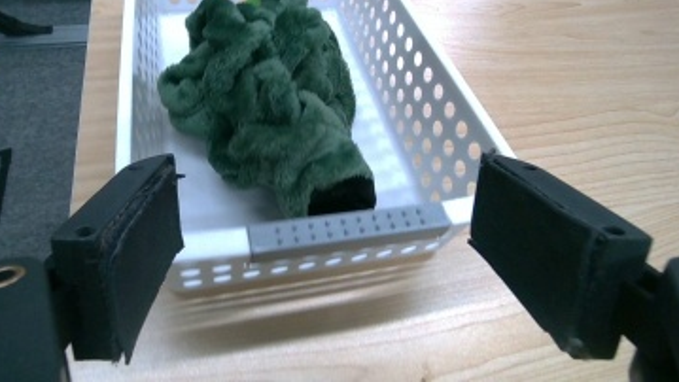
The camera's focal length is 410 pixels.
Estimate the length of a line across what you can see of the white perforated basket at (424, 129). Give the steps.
Real span ~ 17.5 cm
Opposite edges: (120, 109), (483, 109)
Apparent span = 483 - 120 = 363 px
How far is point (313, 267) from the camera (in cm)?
21.1
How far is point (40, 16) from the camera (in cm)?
127.9
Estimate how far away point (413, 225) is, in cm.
16.0
